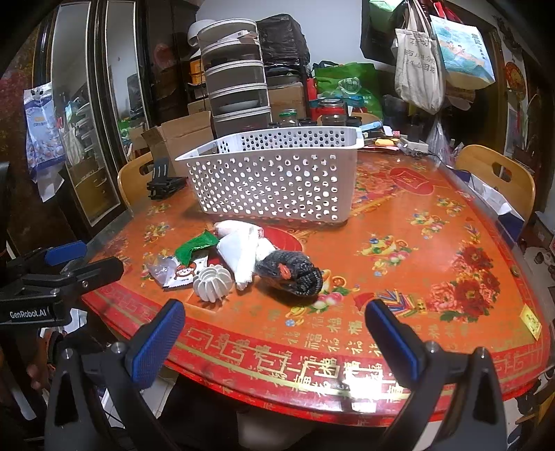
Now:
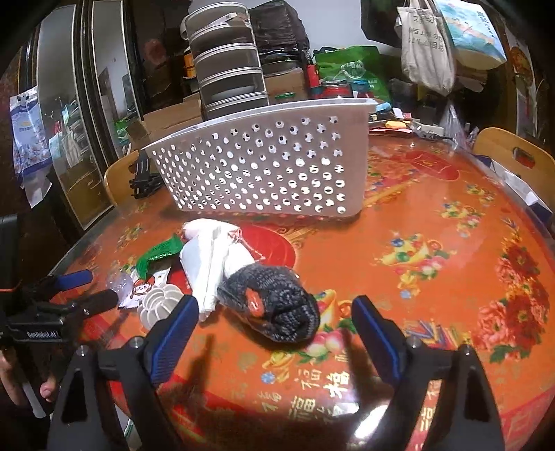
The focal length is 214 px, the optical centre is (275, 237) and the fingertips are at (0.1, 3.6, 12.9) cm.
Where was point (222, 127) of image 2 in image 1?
[252, 154]
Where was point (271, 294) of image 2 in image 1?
[295, 266]
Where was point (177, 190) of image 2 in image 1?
[205, 196]
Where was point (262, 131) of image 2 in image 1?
[282, 160]
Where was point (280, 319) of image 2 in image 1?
[300, 280]
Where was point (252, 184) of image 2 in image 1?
[271, 196]
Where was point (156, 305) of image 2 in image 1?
[210, 278]
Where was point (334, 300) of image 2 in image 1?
[329, 276]
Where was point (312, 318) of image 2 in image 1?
[318, 279]
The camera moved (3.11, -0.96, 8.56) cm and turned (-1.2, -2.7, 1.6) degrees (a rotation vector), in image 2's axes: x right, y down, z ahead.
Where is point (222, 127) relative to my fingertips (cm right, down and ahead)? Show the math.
Same point in image 1: (252, 154)
Lens distortion: too large to triangulate
Depth by eye ≈ 18.3 cm
Right of the camera ≈ -5.1 cm
Down from the camera ≈ -10.7 cm
Offset = (right, down, depth) - fingertips = (-5.1, -10.7, 18.3) - (0.1, 3.6, 12.9) = (-5.2, -14.3, 5.4) cm
If I closed now, would that point be between the fingertips? no
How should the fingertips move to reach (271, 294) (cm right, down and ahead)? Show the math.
Same point in image 1: (295, 266)
Lens distortion: small
Corrected for the turn = (295, 266) rotated by (1.2, 2.7, -1.6) degrees = (306, 261)
Disparity in x = 306 - 271 = 35 px
Pixels from centre = 306 - 275 = 31 px
Depth = (focal length × move right - pixels from centre × move ahead) / disparity = (214 × 3.11 - 31 × 8.56) / 35 = (665.54 - 265.36) / 35 = 400.18 / 35 = 11.4 cm
Right of the camera = (x - centre x) × depth / focal length = (271 - 275) × 11.4 / 214 = -0.2 cm
Down from the camera = (y - centre y) × depth / focal length = (294 - 237) × 11.4 / 214 = 3.0 cm
Offset = (right, down, depth) - fingertips = (-0.2, 3.0, 11.4) - (0.1, 3.6, 12.9) = (-0.3, -0.6, -1.5) cm
If I closed now, would that point be between the fingertips? yes
